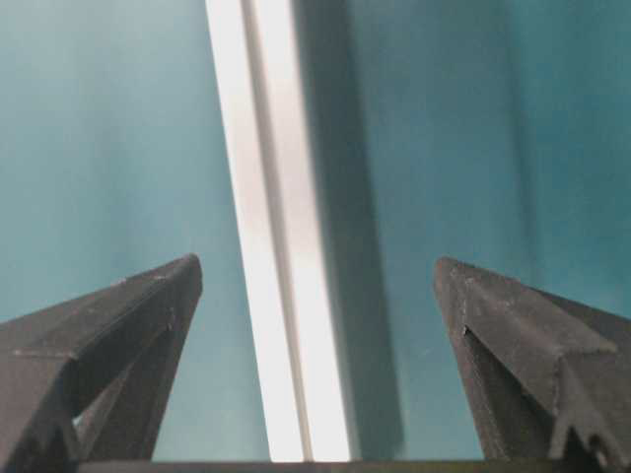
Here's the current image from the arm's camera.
At what distance from the camera does the surface at 587,47 appear?
A. 27.3 centimeters
B. 106.5 centimeters
C. 53.9 centimeters
D. 13.8 centimeters
A

Say how far the surface at 587,47 is from the surface at 270,82.
A. 55.3 centimeters
B. 13.5 centimeters
C. 111.7 centimeters
D. 27.3 centimeters
B

What's the camera's distance to the surface at 203,116?
A. 28.5 centimeters
B. 52.7 centimeters
A

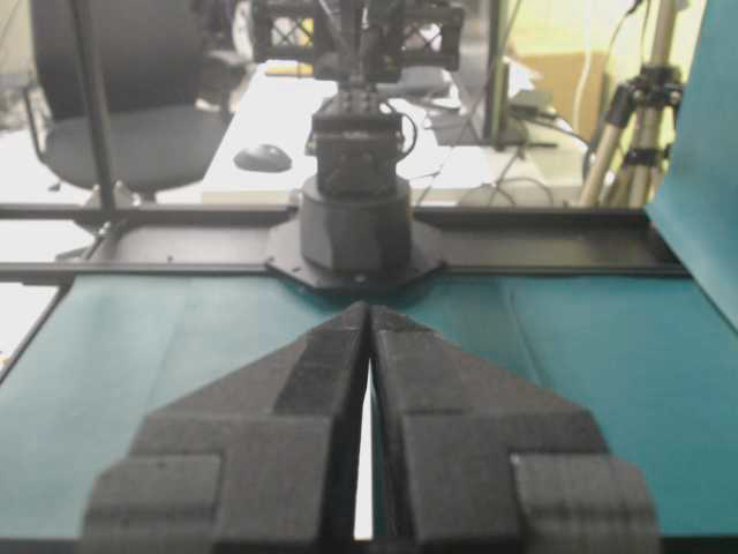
At what distance from the camera does the surface at 240,244 appear?
A. 44.7 centimeters
B. 102.3 centimeters
C. 67.6 centimeters
C

Say how far the surface at 647,287 is from the surface at 260,320.
A. 70.6 centimeters
B. 45.9 centimeters
C. 29.9 centimeters
D. 108.5 centimeters
C

What's the camera's distance to the surface at 171,331?
A. 52.8 centimeters
B. 78.6 centimeters
A

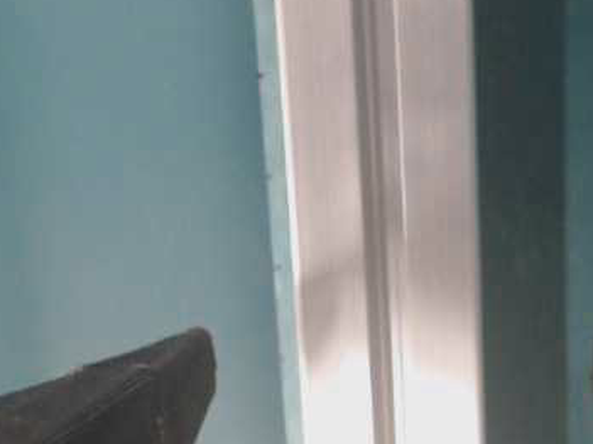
At what distance from the camera does the surface at 21,243 appear?
A. 11.9 centimeters
B. 43.7 centimeters
C. 6.2 centimeters
D. 22.7 centimeters
D

Say how far the surface at 127,198 is from the surface at 21,243.
A. 11.6 centimeters
B. 5.3 centimeters
C. 2.4 centimeters
D. 1.1 centimeters
C

What's the camera's distance to the surface at 127,198?
A. 9.4 centimeters
B. 34.5 centimeters
C. 14.5 centimeters
D. 22.3 centimeters
D

